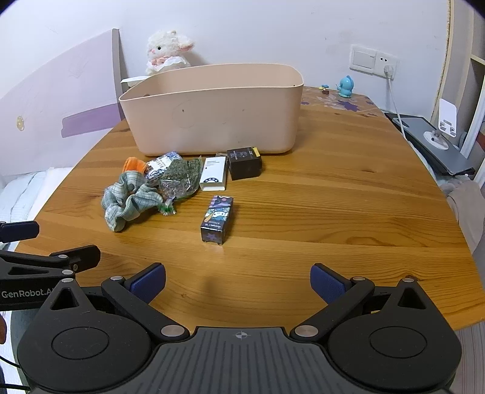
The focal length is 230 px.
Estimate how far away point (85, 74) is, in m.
0.576
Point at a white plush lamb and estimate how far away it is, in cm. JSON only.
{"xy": [165, 47], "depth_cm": 50.5}
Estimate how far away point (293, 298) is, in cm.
20.0
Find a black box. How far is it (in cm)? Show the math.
Pixel: (245, 160)
Edges: (229, 165), (261, 160)
Size in the image = √((261 - 229)² + (165 - 160)²) = 32 px
Real size ≈ 4.5 cm
Depth = focal length · real size / size in the image = 230 · 4.5 / 32 = 32.3 cm
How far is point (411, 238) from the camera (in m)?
0.233
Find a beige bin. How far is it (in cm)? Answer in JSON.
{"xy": [212, 108], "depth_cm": 28.6}
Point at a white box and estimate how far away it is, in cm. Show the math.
Pixel: (212, 178)
Edges: (202, 173), (226, 173)
Size in the image = 226 - 202 = 24 px
Real size ≈ 3.4 cm
Depth = focal length · real size / size in the image = 230 · 3.4 / 24 = 32.6 cm
